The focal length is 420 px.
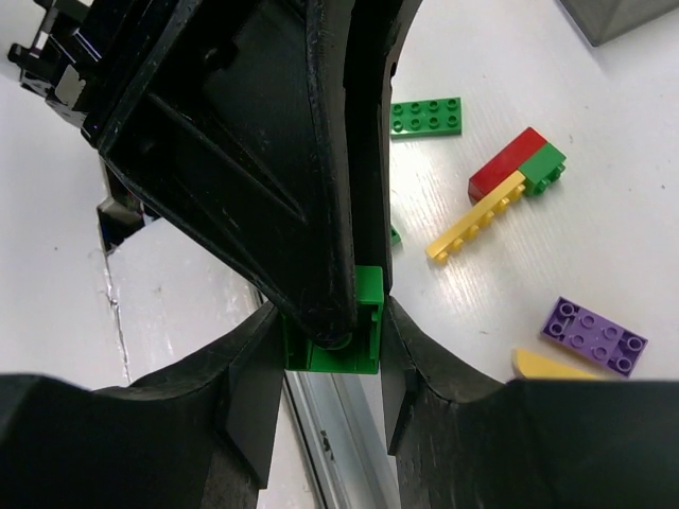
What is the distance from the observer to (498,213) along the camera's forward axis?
1.116 ft

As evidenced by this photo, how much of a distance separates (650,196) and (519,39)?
0.585ft

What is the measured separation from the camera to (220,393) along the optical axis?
0.235ft

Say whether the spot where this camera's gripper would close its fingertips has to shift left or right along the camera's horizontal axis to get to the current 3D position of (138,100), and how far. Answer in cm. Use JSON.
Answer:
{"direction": "left", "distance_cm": 4.4}

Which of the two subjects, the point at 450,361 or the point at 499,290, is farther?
the point at 499,290

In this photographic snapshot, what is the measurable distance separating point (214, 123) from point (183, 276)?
1.083 ft

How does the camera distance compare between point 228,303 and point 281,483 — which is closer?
point 281,483

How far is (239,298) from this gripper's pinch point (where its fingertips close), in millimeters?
254

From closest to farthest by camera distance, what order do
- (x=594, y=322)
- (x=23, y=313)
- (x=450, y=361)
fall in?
(x=450, y=361) < (x=594, y=322) < (x=23, y=313)

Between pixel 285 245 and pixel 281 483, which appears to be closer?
pixel 285 245

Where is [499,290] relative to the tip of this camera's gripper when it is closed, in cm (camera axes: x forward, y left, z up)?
(18.6, -12.7, -1.2)

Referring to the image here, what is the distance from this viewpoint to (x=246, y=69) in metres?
0.10

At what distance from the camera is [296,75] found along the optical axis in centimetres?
9.7

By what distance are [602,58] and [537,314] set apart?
227mm

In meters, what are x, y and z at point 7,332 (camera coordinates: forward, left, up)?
(0.449, 0.372, -0.088)

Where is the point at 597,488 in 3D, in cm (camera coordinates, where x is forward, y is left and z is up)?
(2.9, -1.7, -1.7)

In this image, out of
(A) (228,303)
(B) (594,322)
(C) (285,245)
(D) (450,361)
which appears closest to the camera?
(D) (450,361)

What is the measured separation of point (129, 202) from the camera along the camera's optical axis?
0.46m

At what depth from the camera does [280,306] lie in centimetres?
11.4

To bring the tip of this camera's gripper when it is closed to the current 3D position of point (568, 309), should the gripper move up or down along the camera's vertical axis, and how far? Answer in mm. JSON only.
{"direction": "down", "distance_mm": 23}

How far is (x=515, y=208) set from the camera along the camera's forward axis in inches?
13.59

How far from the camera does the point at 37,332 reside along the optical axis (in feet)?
1.44

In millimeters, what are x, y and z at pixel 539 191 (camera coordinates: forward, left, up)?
(332, -153, 48)

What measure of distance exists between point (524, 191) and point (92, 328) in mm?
435

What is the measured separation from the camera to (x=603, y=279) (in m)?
0.32

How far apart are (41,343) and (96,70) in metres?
0.45

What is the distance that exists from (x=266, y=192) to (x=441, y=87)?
32.7 cm
